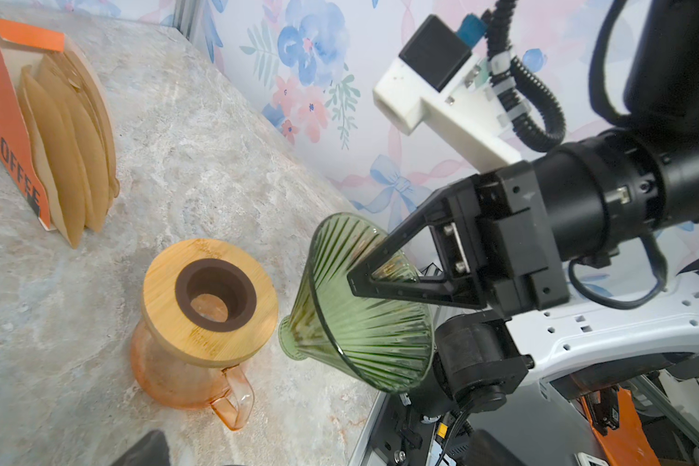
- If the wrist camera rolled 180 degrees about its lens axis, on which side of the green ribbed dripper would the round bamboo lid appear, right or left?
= right
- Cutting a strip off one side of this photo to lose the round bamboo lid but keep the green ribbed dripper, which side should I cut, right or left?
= left
